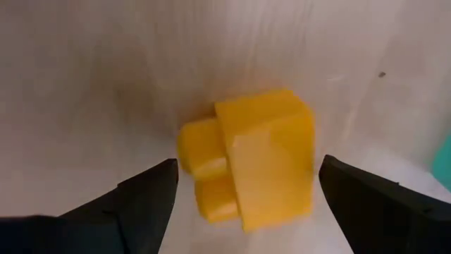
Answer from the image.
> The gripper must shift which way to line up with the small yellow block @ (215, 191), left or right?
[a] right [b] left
[b] left
